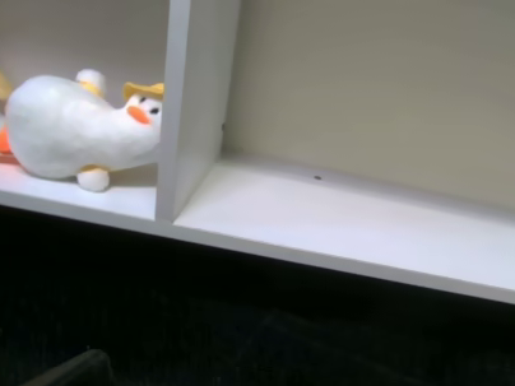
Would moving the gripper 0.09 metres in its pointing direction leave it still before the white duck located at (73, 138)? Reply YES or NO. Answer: YES
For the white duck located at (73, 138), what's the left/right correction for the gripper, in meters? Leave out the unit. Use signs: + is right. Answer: -0.169
